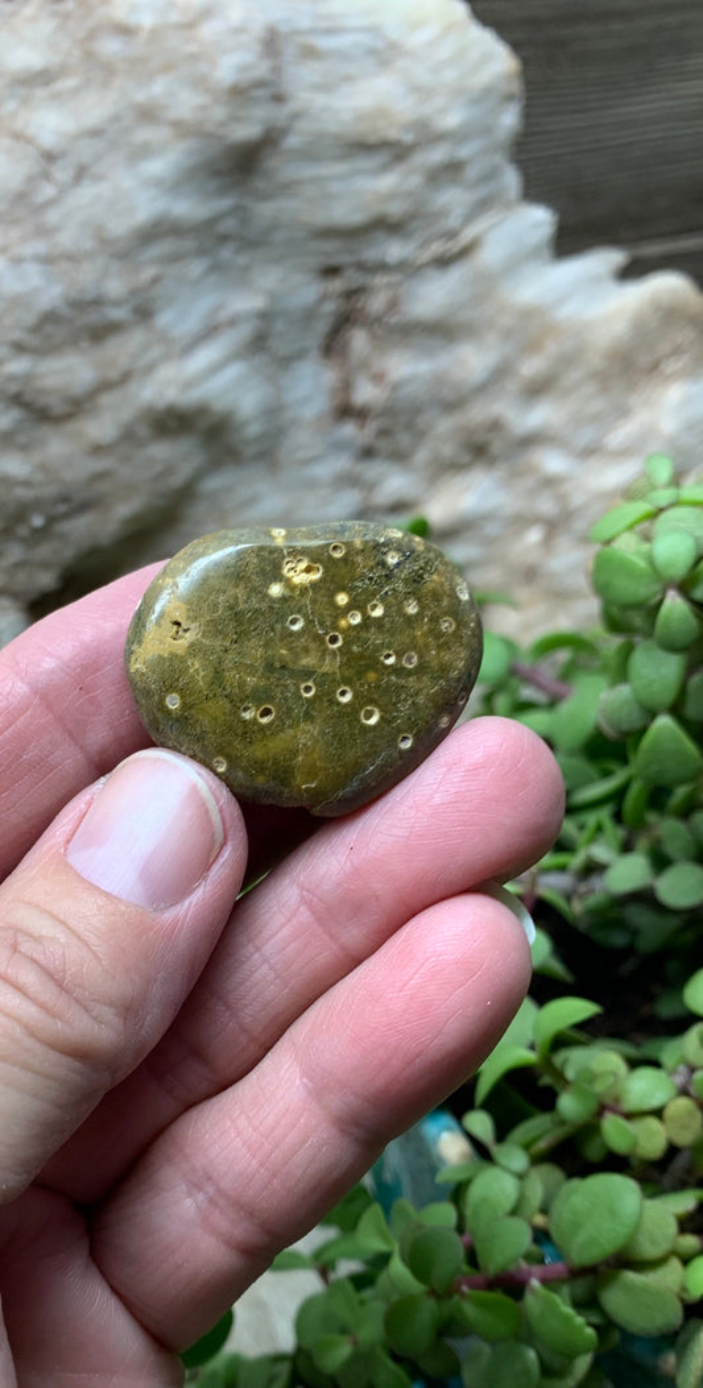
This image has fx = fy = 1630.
real distance the ocean jasper heart at (305, 658) to pixel (321, 898) ... 0.028 m
measured depth of pixel (85, 636) ... 0.194 m
estimated 3D distance, pixel (85, 636) to pixel (240, 741) ... 0.027 m
